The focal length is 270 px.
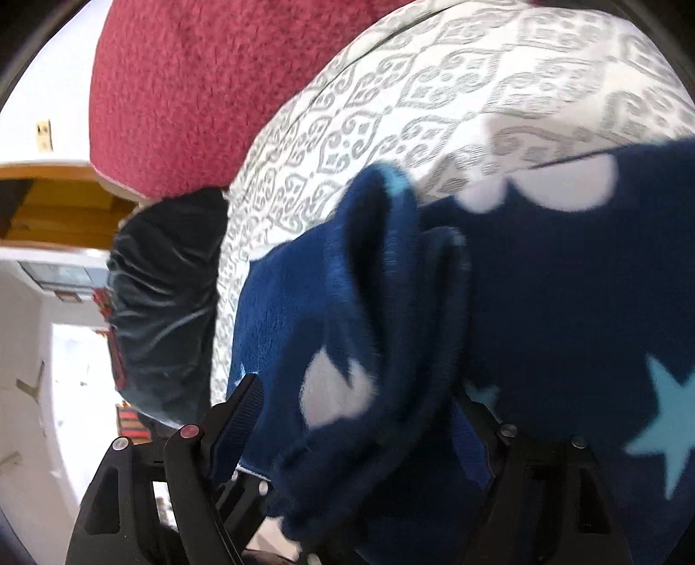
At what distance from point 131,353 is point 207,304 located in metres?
0.224

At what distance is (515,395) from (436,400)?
0.034 metres

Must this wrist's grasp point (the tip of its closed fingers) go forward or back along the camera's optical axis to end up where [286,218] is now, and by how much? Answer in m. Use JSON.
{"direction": "forward", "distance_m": 0.179}

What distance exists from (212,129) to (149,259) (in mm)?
314

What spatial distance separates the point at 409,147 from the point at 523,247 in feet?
0.443

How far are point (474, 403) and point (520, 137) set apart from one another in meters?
0.151

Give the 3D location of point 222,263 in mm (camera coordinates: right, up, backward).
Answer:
(-268, 85, -520)

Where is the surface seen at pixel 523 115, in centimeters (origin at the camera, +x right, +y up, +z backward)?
(11.0, 11.8, -10.8)

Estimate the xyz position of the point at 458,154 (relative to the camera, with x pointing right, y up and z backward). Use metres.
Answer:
(0.073, 0.099, -0.146)

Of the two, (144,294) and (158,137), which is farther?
(144,294)

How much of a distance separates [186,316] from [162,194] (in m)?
0.327

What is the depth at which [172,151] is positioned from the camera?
39.7 centimetres

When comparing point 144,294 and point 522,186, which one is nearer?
point 522,186

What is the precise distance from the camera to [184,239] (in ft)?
1.707

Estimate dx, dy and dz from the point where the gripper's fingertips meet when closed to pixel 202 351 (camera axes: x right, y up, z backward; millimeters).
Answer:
(-316, -69, -380)

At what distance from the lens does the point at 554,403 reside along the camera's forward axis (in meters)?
0.074

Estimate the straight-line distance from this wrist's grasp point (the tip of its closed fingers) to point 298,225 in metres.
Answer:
0.208

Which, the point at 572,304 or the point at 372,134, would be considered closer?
the point at 572,304

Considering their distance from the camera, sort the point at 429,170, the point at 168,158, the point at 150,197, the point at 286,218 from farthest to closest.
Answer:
the point at 150,197
the point at 168,158
the point at 286,218
the point at 429,170

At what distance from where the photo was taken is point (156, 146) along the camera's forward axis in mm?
368

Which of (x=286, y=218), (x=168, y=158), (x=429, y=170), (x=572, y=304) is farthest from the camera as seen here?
(x=168, y=158)

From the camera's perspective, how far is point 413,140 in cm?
17.5

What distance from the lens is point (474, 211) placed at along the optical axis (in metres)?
0.108

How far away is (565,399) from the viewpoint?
0.071 metres

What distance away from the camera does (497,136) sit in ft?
0.406

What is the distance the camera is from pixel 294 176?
30.1 centimetres

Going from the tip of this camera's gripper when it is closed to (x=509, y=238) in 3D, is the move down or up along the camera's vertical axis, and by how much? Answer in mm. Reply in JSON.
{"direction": "up", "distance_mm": 64}
